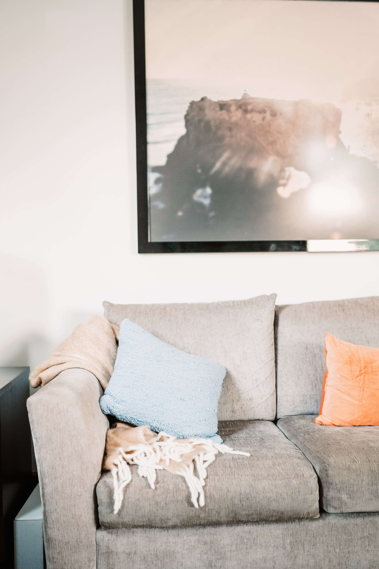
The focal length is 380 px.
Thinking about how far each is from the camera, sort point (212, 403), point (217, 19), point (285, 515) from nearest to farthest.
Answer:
point (285, 515)
point (212, 403)
point (217, 19)

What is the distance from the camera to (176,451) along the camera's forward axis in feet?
4.04

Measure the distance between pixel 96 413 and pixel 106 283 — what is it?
2.79 feet

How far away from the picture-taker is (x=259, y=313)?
67.0 inches

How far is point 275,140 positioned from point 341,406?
4.37 ft

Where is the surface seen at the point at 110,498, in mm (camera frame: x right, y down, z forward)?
(-232, 625, 1108)

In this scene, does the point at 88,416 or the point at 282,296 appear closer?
the point at 88,416

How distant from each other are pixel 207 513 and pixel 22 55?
2.18m

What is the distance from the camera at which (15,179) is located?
1.94 metres

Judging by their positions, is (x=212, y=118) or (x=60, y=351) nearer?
(x=60, y=351)

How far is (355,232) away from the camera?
6.64 feet

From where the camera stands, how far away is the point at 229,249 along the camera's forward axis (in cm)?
198

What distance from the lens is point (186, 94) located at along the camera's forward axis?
1.95 meters

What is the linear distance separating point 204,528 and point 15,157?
1844 millimetres

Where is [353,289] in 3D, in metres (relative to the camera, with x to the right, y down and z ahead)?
(0.89, 0.03, 2.06)

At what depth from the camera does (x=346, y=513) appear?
1197 mm

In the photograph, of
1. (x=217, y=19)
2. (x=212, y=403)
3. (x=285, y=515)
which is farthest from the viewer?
(x=217, y=19)

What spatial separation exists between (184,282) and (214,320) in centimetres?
39

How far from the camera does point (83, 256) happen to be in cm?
198

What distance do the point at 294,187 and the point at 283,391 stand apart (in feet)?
3.41

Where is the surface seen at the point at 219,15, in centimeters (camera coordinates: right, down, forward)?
(16, -138, 194)

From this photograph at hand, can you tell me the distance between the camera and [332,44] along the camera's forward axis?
1978 millimetres
